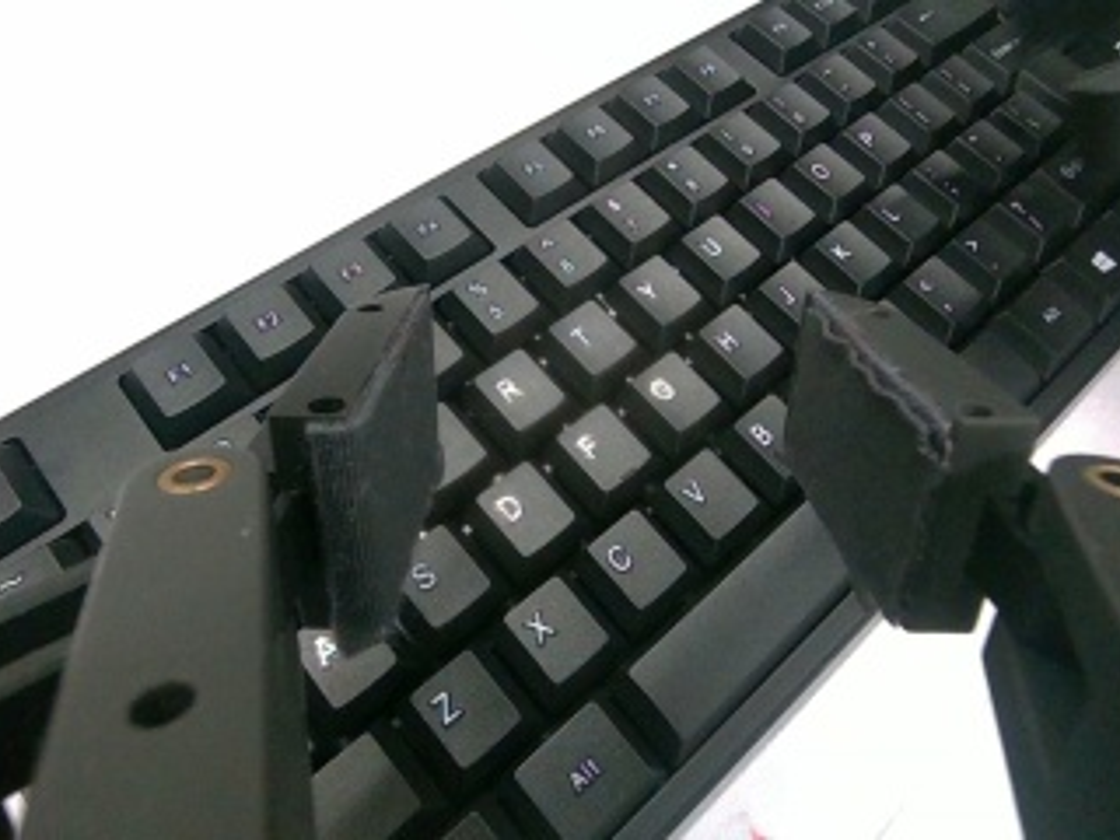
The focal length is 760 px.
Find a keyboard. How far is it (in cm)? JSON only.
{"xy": [834, 148], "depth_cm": 18.5}
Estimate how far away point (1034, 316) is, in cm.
16.7
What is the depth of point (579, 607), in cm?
12.8
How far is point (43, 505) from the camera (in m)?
0.128
